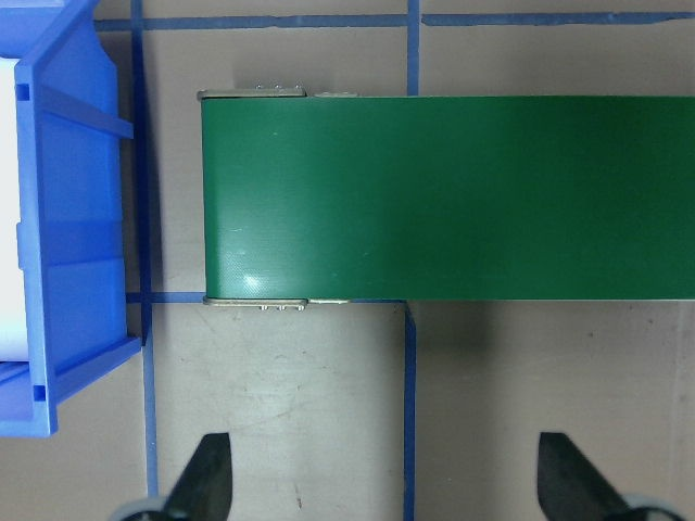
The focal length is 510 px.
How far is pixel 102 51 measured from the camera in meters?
0.42

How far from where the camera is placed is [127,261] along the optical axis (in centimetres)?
46.6

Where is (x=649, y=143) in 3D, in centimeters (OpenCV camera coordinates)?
(22.1, -8.8, 38.1)

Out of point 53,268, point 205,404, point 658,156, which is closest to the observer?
point 53,268

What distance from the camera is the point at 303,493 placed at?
1.588 ft

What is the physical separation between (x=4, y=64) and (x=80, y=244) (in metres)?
0.18

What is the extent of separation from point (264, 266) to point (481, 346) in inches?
8.38

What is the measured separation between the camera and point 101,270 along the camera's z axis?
0.42 m

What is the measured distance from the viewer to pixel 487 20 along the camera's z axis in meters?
0.44

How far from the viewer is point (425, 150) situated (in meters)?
0.39

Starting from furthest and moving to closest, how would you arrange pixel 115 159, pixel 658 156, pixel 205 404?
1. pixel 205 404
2. pixel 115 159
3. pixel 658 156

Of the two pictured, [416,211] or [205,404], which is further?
[205,404]

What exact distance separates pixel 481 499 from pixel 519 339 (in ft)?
0.52

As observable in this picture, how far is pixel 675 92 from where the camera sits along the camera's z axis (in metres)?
0.44

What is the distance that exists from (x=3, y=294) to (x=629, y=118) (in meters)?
0.53

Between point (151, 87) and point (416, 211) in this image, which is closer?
point (416, 211)

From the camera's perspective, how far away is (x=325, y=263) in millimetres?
395

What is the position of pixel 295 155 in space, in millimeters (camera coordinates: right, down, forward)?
(-46, -80, 388)

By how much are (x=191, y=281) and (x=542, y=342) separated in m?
0.33

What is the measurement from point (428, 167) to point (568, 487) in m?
0.28

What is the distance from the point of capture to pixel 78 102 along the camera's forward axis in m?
0.37

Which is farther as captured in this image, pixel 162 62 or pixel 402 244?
pixel 162 62

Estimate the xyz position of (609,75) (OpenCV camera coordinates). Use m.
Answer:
(0.220, -0.161, 0.439)
